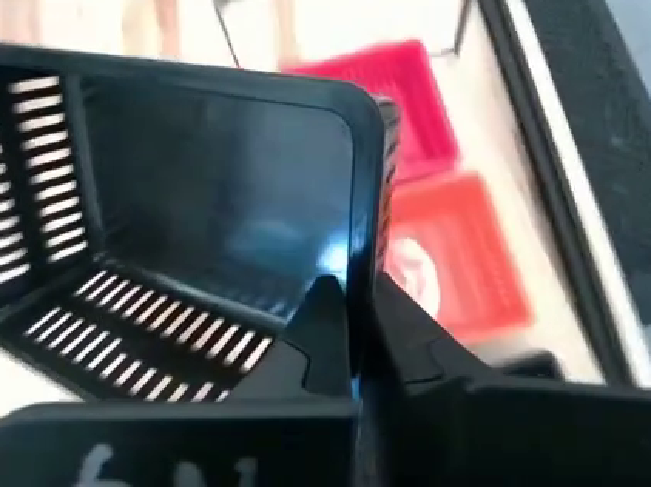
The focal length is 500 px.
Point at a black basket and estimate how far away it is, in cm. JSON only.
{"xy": [159, 188], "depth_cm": 17.7}
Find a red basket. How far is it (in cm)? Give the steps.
Position in the image: (446, 262)
Opposite edges: (418, 181), (476, 340)
Apparent size = sqrt((476 - 418)**2 + (340 - 181)**2) = 169 px
Physical size ~ 11.7 cm
Depth = focal length * physical size / apparent size = 500 * 11.7 / 169 = 34.6 cm
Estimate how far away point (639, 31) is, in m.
1.44
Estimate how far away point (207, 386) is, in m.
0.15
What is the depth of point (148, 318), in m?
0.17
